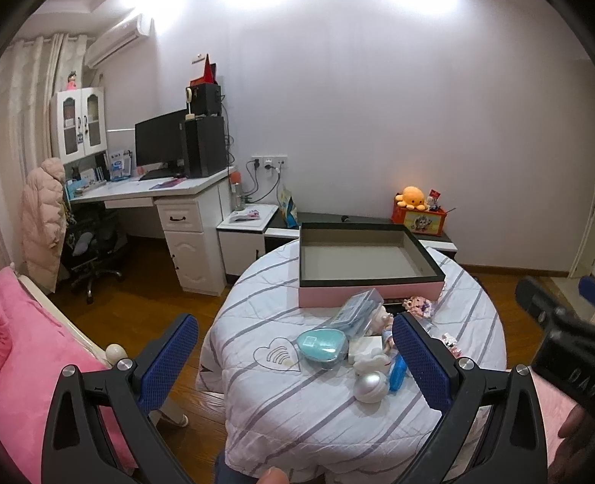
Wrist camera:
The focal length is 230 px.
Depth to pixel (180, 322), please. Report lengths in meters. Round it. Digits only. 0.09
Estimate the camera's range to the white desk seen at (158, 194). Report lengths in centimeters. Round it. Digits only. 113
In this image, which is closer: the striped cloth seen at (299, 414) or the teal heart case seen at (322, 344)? striped cloth
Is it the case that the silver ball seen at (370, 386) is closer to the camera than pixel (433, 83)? yes
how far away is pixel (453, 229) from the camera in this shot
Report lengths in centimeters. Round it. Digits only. 149
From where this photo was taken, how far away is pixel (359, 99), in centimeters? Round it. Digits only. 123
